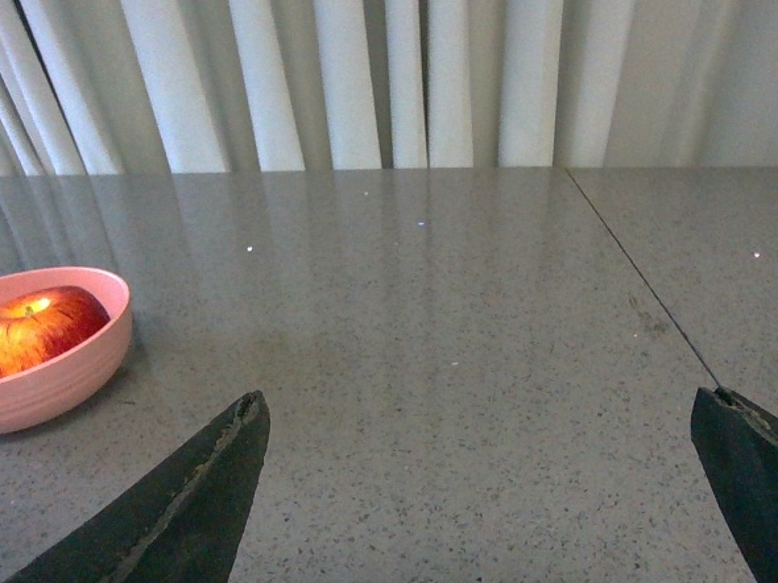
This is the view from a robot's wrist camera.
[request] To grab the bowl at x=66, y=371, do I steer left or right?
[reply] Left for the bowl at x=66, y=371.
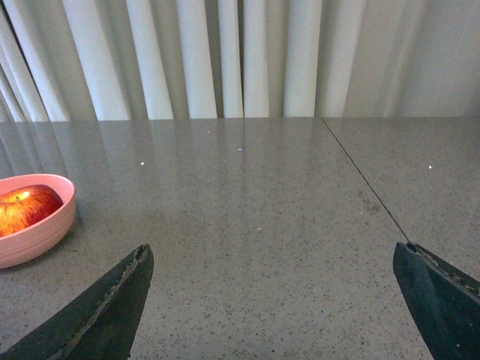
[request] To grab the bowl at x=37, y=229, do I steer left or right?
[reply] Left for the bowl at x=37, y=229.
